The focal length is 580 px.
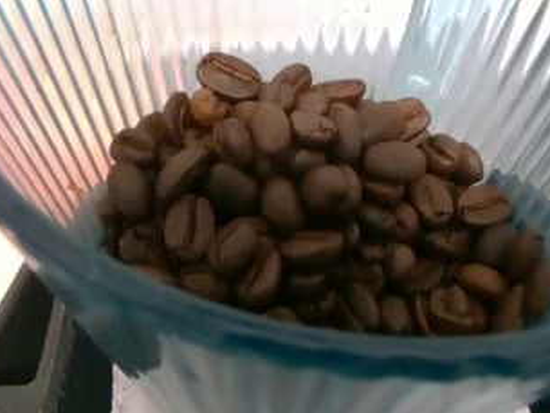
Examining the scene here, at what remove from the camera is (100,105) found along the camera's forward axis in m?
0.114

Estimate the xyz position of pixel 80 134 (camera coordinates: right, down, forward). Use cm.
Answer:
(-3.7, -1.4, 10.9)

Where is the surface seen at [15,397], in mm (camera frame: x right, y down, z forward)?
(-34, 25, 74)

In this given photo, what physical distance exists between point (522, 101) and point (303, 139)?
47 millimetres

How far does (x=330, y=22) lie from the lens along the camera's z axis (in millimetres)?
138

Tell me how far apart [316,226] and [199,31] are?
5.8 cm

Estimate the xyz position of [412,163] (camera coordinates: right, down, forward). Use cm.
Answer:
(2.4, -0.7, 10.2)

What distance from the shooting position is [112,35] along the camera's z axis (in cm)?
11.4

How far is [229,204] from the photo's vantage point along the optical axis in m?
0.104

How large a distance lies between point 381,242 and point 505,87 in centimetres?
4.8

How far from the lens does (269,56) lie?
0.140 metres

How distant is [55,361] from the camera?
8.0 cm

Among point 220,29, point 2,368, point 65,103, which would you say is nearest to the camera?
point 2,368

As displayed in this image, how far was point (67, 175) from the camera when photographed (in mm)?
103

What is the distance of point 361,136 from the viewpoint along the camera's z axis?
108 mm

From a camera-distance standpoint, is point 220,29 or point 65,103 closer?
point 65,103

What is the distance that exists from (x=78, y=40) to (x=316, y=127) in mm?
46

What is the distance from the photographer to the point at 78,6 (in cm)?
10.4

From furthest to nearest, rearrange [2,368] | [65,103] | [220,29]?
[220,29], [65,103], [2,368]
